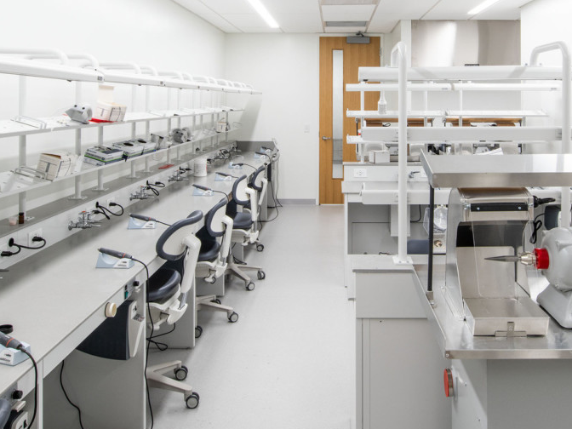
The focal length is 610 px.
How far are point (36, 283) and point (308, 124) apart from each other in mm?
6203

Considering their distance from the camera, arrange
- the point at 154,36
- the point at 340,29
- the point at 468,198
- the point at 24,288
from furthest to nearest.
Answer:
the point at 340,29 > the point at 154,36 > the point at 24,288 > the point at 468,198

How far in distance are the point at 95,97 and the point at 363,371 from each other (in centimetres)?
281

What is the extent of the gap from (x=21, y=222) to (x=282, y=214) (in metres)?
5.01

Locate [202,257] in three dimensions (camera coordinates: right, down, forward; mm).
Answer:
(-462, 241, 3474)

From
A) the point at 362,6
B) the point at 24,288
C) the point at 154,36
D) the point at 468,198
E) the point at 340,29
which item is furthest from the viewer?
the point at 340,29

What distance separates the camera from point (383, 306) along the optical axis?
6.18 ft

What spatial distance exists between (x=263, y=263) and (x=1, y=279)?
2972mm

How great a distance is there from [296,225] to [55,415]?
181 inches

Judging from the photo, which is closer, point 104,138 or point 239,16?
point 104,138

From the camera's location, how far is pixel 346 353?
325 centimetres

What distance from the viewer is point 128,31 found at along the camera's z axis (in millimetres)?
4496

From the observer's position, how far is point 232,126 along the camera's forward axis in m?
7.96

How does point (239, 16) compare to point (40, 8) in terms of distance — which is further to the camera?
point (239, 16)

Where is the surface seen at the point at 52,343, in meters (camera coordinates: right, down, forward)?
(-0.63, 0.35, 1.71)

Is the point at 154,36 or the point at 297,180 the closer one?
the point at 154,36

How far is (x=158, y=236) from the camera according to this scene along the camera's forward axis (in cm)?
315

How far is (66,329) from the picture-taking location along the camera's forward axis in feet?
5.98

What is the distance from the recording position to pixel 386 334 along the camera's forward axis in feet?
6.23

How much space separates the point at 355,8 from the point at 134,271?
4.59m

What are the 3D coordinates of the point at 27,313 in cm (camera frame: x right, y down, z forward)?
(-80, 31, 197)

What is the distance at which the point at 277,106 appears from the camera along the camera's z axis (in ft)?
26.9

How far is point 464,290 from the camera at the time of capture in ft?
5.10
